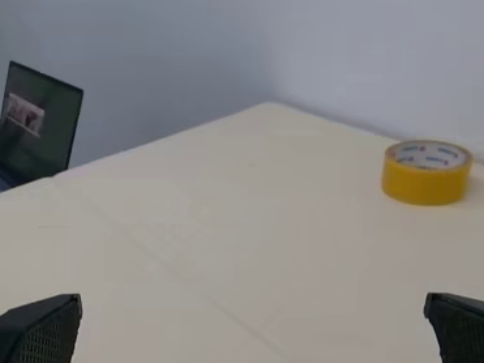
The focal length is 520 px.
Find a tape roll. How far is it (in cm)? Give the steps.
Position in the image: (425, 173)
Endpoints: (383, 167), (467, 178)
Apparent size = sqrt((467 - 383)^2 + (178 - 167)^2) = 85 px
Physical size: about 8.7 cm
Distance from the camera = focal length * physical size / apparent size = 520 * 8.7 / 85 = 53.2 cm
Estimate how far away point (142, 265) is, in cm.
50.3
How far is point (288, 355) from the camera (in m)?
0.39
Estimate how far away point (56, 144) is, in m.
0.93
